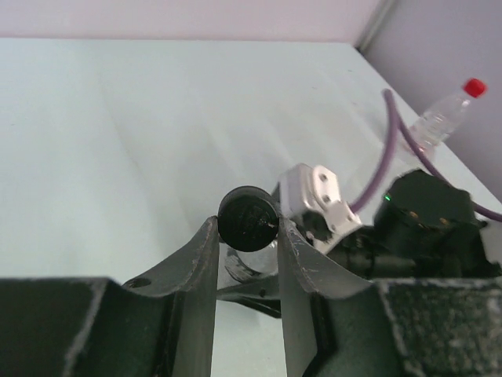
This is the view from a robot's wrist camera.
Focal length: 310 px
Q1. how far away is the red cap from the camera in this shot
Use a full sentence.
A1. The range from the camera to the red cap is 49.5cm.

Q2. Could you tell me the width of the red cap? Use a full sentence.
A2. The real width of the red cap is roughly 3.2cm.

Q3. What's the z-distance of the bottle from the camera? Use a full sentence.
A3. The distance between the camera and the bottle comes out to 53.3cm.

